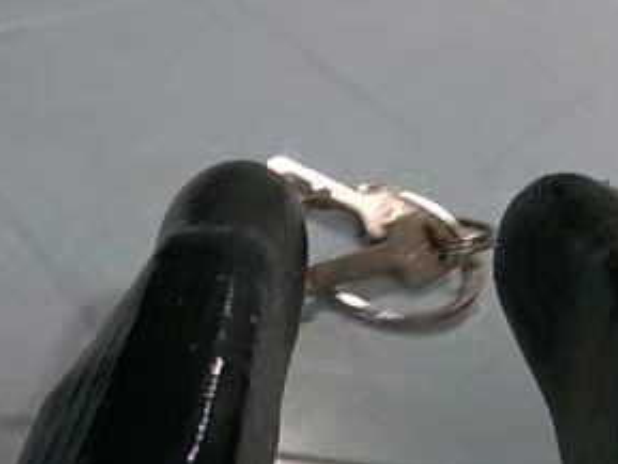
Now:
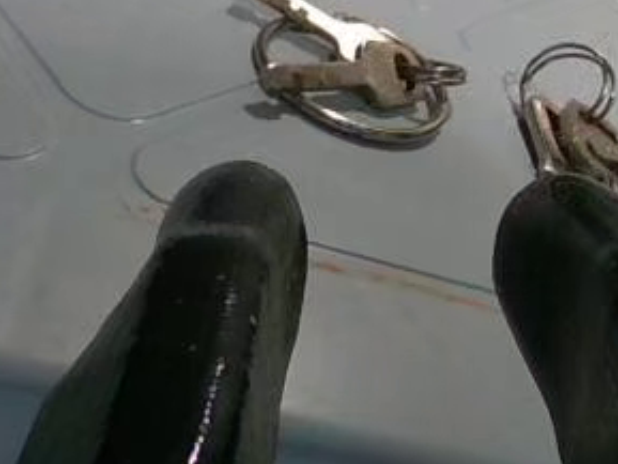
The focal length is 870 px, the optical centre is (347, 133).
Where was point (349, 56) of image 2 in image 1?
[376, 232]
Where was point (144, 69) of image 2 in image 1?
hidden
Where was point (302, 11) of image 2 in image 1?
[326, 190]
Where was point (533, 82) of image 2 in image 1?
hidden
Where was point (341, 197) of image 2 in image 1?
[385, 400]
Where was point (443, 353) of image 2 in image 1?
out of view
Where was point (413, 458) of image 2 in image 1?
out of view
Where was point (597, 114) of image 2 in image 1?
out of view
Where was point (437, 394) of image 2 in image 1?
out of view
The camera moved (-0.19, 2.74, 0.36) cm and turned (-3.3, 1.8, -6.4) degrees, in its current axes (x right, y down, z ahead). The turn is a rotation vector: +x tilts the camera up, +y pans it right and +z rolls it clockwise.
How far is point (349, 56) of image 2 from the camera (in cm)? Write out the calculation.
Match in image 1: (376, 232)
Lens distortion: small
With the camera's turn undone = (376, 232) rotated by (3.3, -1.8, 6.4) degrees = (340, 183)
Disparity in y = 183 - 56 = 127 px
Pixels from centre = 183 - 133 = 50 px
Depth = (focal length × move down - pixels from centre × move ahead) / disparity = (870 × 2.74 - 50 × 0.36) / 127 = (2383.8 - 18) / 127 = 2365.8 / 127 = 18.6 cm
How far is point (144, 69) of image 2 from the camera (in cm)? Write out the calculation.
Match in image 1: hidden, so can't triangulate
Depth by eye ≈ 16.2 cm
